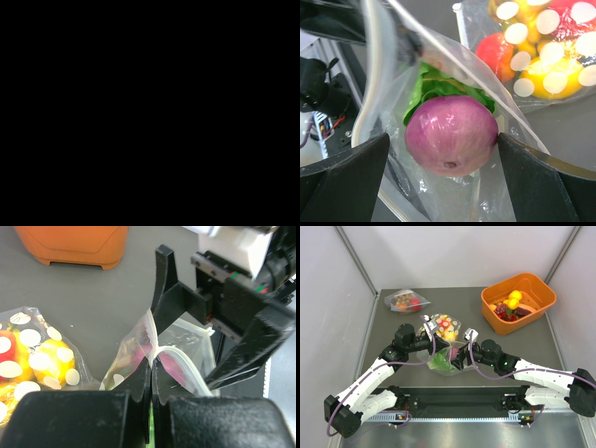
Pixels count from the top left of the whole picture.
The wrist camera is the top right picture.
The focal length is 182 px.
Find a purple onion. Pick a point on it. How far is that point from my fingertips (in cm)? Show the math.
Where the fingertips would meet: pixel (443, 137), depth: about 14.9 cm
Purple onion: pixel (450, 132), depth: about 12.5 cm
Forward = object depth - fingertip depth = 12.5 - 14.9 = -2.4 cm
Right of the fingertips: about 0.5 cm
Down from the fingertips: about -0.7 cm
Distance = sqrt(forward^2 + right^2 + down^2) = sqrt((-2.4)^2 + 0.5^2 + (-0.7)^2) = 2.5 cm
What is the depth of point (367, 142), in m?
0.117
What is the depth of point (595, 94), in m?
0.277
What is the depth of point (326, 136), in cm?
40.7
